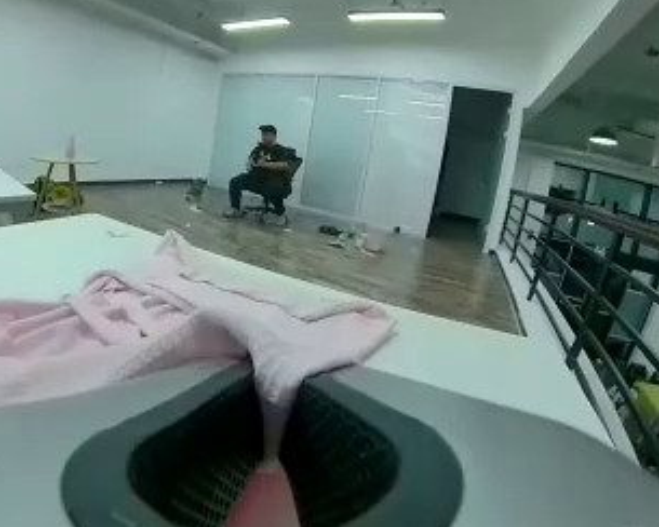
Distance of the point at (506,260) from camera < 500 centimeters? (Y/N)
Y

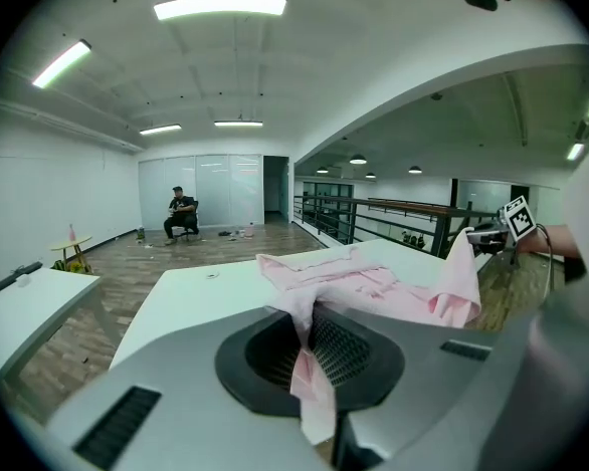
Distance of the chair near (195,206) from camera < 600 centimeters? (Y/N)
Y

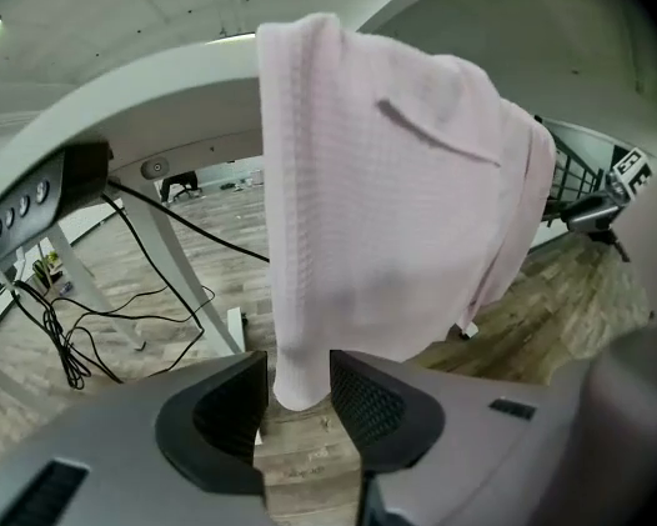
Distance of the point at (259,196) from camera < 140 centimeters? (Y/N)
N

